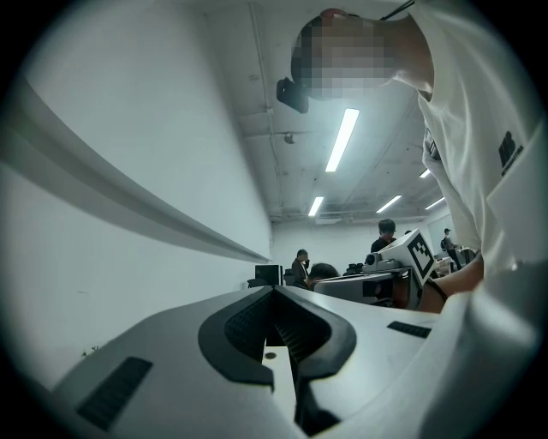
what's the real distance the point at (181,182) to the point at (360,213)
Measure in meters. 6.16m
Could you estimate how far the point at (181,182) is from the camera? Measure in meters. 0.66m
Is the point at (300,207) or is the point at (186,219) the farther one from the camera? the point at (300,207)
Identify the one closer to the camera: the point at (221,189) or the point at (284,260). the point at (221,189)
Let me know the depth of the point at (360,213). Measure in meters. 5.01m
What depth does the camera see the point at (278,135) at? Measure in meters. 2.14m
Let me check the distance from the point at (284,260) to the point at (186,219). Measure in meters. 4.49m
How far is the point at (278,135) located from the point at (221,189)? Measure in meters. 1.69m
